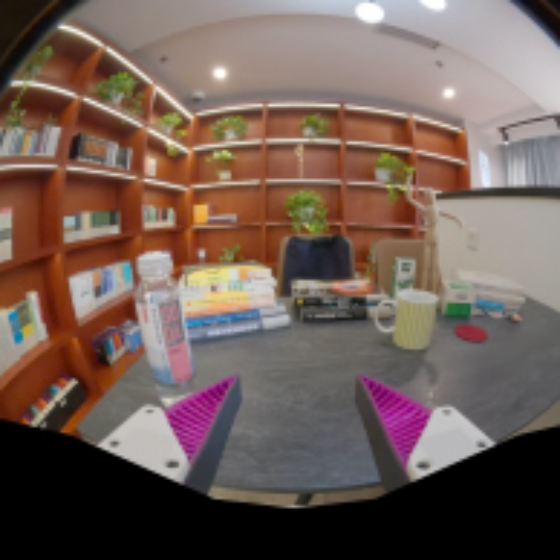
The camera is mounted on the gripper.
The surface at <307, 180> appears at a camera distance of 2.33 meters.
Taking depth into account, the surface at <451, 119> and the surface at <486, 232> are 2.33 meters apart.
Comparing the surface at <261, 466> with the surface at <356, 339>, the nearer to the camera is the surface at <261, 466>.
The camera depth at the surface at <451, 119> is 1.99 meters.
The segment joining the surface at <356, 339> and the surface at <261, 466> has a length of 0.32 meters.
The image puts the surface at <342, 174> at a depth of 2.27 meters.
